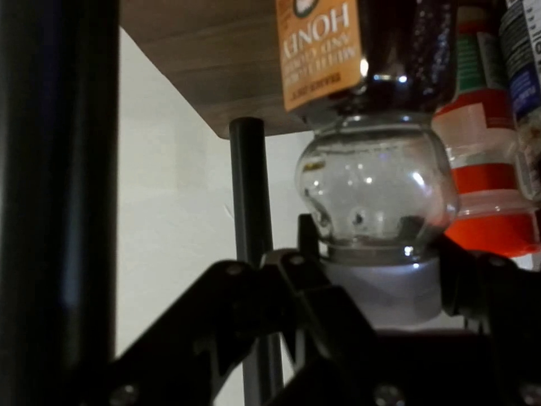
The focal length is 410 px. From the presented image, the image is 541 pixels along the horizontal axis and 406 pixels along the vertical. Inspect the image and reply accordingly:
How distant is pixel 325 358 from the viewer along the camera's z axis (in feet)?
0.275

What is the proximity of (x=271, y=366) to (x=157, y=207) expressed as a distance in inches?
10.35

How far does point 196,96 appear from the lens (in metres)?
0.296

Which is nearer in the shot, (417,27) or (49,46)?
(49,46)

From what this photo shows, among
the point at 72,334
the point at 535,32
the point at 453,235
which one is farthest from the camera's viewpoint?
the point at 453,235

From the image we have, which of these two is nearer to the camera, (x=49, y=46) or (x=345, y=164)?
(x=49, y=46)

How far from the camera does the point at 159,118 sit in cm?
50.7

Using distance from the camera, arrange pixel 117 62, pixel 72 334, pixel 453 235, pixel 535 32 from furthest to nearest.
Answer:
1. pixel 453 235
2. pixel 535 32
3. pixel 117 62
4. pixel 72 334

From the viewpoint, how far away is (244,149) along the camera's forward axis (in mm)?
339

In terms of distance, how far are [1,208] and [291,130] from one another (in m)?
0.300

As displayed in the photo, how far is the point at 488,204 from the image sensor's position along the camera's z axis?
0.665 ft

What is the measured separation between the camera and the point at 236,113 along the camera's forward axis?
32.9 centimetres

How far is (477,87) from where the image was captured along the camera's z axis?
0.675ft

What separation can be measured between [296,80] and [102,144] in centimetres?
6.9

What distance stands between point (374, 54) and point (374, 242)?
5.8cm

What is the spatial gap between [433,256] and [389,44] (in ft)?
0.225

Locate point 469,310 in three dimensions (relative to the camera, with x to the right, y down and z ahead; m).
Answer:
(0.048, 0.026, 0.097)

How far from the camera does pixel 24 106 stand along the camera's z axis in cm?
9.6

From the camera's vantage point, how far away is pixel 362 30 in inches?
4.83

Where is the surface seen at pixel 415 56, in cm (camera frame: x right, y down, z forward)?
(4.5, -4.5, 12.6)

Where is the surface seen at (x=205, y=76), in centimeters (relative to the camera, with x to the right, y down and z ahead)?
(-4.2, -8.2, 27.0)

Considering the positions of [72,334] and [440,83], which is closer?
[72,334]

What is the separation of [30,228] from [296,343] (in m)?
0.070
